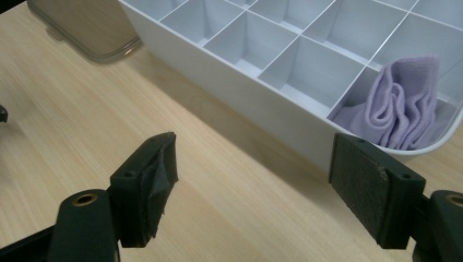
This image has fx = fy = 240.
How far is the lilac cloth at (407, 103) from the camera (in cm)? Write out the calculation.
Real size ≈ 4.6 cm
Edges: (375, 82), (434, 121)
Size in pixels = √((434 - 375)² + (121 - 82)²) = 71 px
Depth = focal length · real size / size in pixels = 240 · 4.6 / 71 = 15.5 cm
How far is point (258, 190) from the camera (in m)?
0.20
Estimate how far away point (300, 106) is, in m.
0.15
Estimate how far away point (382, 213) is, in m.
0.07
